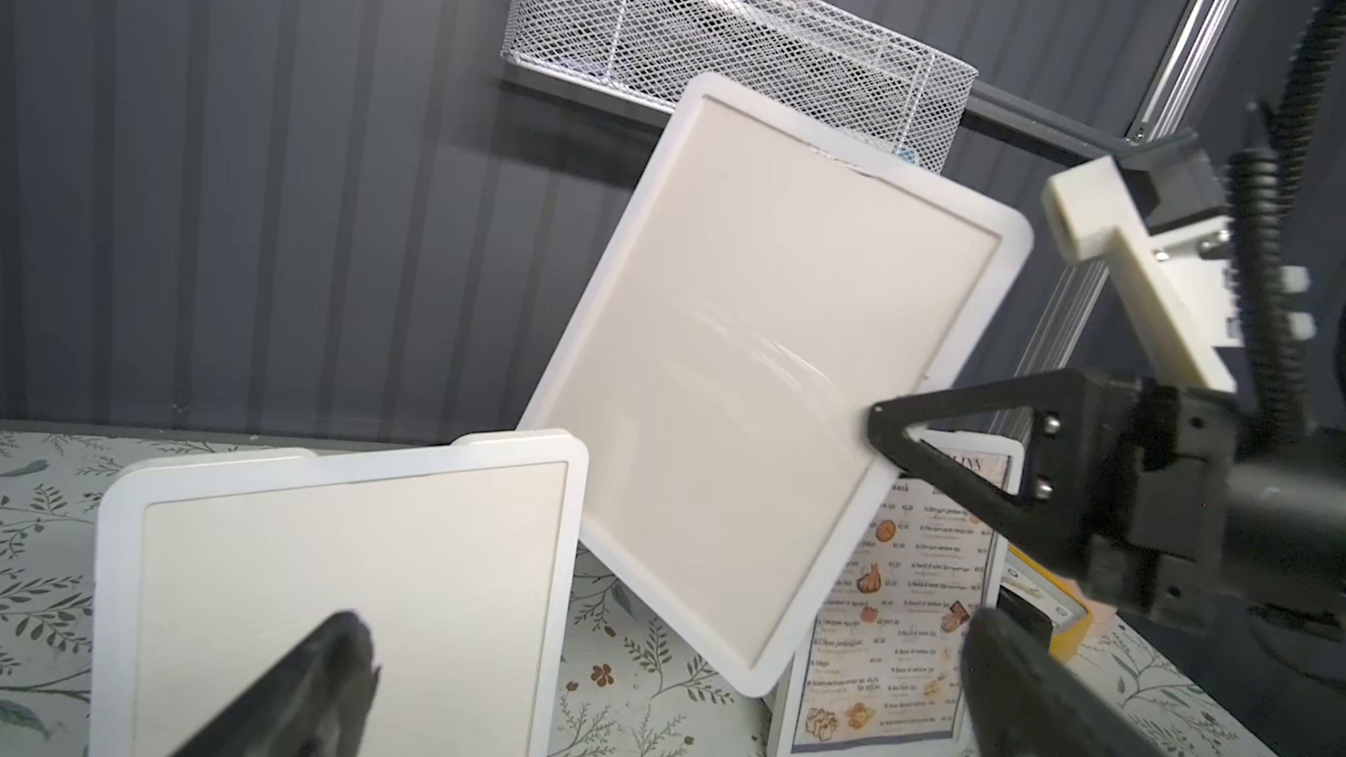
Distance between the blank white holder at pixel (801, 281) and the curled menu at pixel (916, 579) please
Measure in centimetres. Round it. around 25 centimetres
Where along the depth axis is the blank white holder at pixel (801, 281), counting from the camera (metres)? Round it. around 0.29 metres
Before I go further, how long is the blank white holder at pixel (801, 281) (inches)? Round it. around 9 inches
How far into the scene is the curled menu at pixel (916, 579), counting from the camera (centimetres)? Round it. around 42 centimetres
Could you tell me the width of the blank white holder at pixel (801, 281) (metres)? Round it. around 0.17 metres
